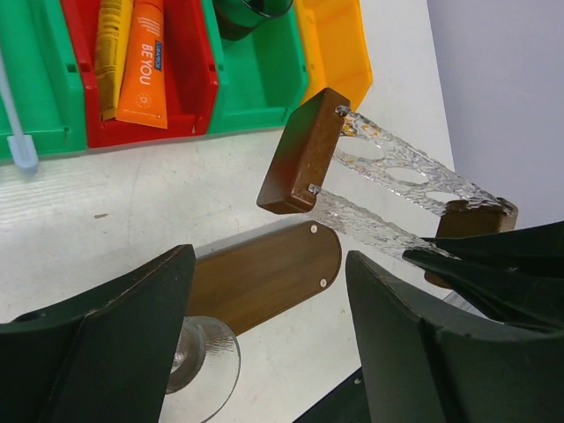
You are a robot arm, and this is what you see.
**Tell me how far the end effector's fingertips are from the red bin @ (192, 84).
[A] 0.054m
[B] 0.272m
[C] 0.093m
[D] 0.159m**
B

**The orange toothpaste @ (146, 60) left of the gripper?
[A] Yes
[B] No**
A

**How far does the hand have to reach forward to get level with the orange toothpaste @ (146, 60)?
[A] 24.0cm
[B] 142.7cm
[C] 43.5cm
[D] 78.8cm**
A

